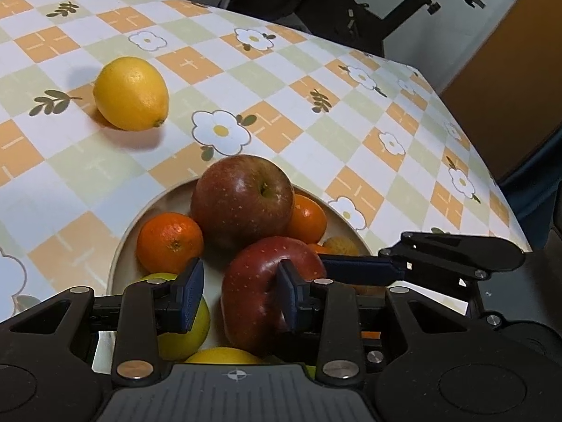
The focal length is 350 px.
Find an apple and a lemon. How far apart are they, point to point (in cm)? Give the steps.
Apple: pixel (243, 198), depth ≈ 20.2 cm
Lemon: pixel (131, 96), depth ≈ 24.4 cm
Offset in the image plane ≈ 10.9 cm
Depth offset = 24.4 - 20.2 = 4.2 cm
Distance = √(offset in the image plane² + depth offset²) = √(10.9² + 4.2²) = 11.7 cm
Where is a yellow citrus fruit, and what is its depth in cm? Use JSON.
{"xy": [175, 347], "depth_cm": 15.0}
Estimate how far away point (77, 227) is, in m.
0.215
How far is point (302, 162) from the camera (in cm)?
33.3
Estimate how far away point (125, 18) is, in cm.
37.8
